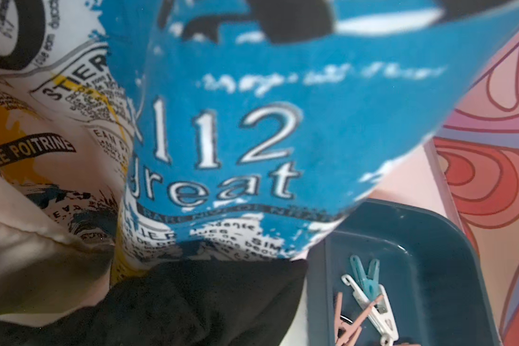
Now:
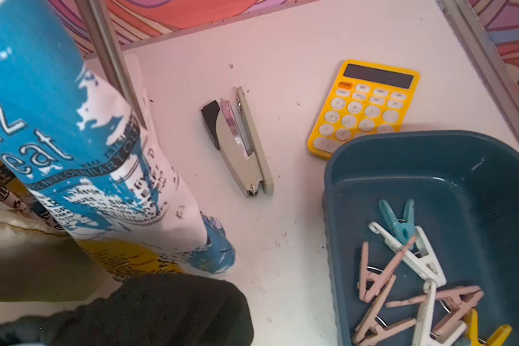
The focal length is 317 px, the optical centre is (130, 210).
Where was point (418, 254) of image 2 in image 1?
[379, 310]
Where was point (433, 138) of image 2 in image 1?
[409, 212]
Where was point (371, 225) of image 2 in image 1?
[344, 277]
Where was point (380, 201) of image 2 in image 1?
[353, 256]
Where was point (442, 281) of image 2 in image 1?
[395, 337]
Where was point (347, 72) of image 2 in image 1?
hidden
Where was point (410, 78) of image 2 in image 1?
hidden
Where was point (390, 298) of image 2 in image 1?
out of view
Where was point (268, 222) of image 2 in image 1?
hidden
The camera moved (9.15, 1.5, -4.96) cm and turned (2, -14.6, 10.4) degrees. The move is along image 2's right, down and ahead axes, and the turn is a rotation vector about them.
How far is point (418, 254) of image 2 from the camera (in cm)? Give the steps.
In image 1: (379, 310)
Lens distortion: small, but non-square pixels can throw off triangulation
Estimated depth ≈ 33.6 cm
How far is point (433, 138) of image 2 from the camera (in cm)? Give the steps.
In image 1: (409, 212)
Lens distortion: small
With the camera's turn undone = (409, 212) rotated by (-2, 14.6, -10.4) degrees = (592, 149)
Parallax in x = 592 − 433 = 159 px
Pixels from centre = 592 − 130 = 462 px
Depth = (focal length × move right − pixels from centre × move ahead) / parallax = (317 × 9.15 − 462 × (-4.96)) / 159 = (2900.55 − (-2291.52)) / 159 = 5192.07 / 159 = 32.7 cm
